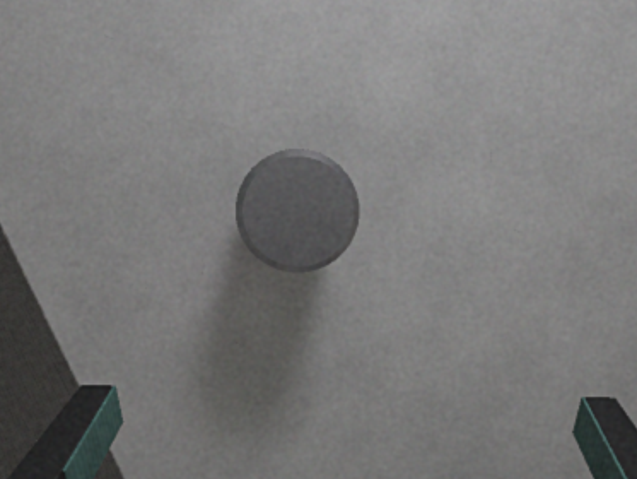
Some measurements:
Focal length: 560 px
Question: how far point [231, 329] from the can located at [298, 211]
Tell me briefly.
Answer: I get 6.3 inches.

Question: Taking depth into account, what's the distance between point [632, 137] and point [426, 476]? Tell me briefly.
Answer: Just about 12.6 inches.

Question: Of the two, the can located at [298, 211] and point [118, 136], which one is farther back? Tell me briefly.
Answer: Point [118, 136] is the more distant one.

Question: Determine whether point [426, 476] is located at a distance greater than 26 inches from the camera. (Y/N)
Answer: N

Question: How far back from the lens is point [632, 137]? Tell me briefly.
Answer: The depth is 16.9 inches.

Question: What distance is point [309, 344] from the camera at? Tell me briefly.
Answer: 16.8 inches from the camera.

